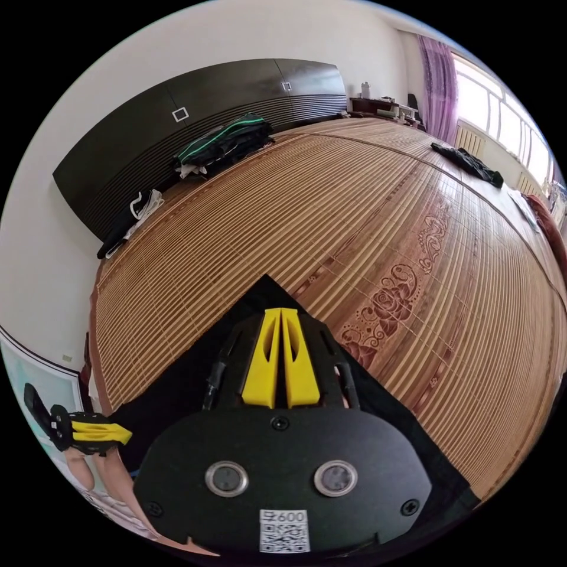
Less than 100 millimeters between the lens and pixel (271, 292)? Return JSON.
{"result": false}

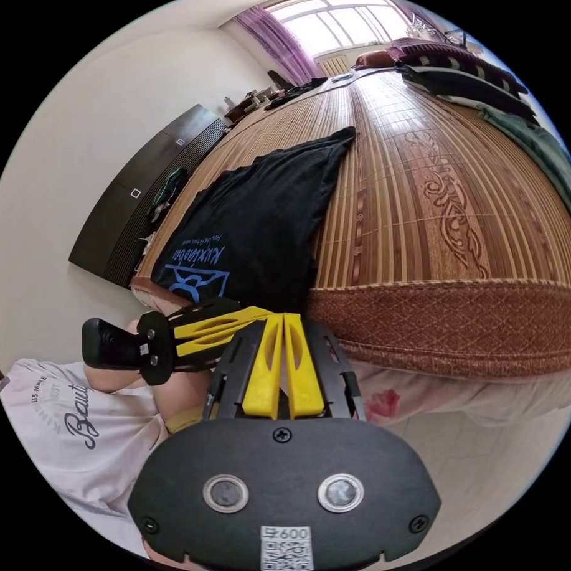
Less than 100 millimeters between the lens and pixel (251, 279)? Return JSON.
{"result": false}

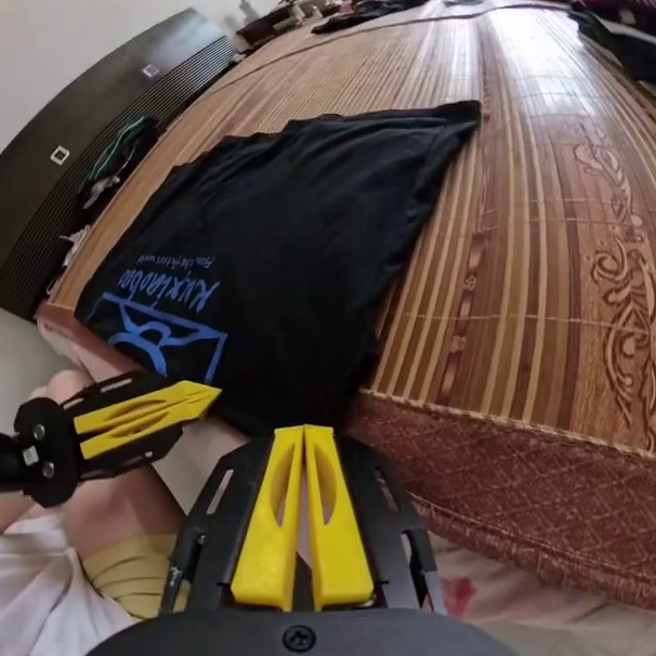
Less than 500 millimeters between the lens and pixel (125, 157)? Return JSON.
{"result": false}

